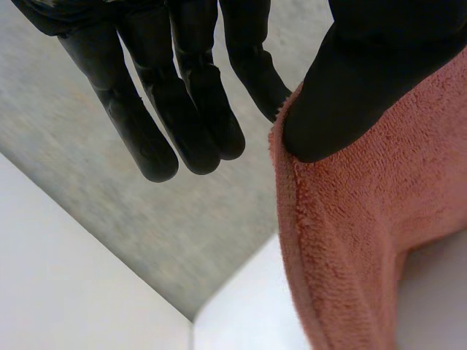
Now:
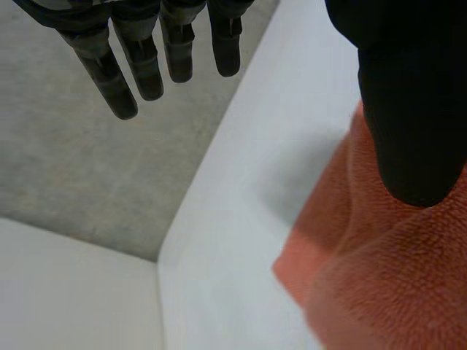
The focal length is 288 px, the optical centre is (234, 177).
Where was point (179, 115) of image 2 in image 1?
[252, 227]
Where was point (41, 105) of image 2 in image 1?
[158, 203]
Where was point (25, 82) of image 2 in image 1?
[154, 187]
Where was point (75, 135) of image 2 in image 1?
[174, 228]
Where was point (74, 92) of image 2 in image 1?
[183, 198]
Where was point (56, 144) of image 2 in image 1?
[159, 231]
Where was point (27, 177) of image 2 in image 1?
[131, 251]
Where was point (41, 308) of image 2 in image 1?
out of view
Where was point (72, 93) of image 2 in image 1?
[181, 199]
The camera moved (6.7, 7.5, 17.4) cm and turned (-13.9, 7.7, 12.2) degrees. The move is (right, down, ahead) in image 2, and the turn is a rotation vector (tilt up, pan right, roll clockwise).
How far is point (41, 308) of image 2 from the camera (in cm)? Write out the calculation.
In image 1: out of view, so can't triangulate
Estimated depth ≈ 37.6 cm
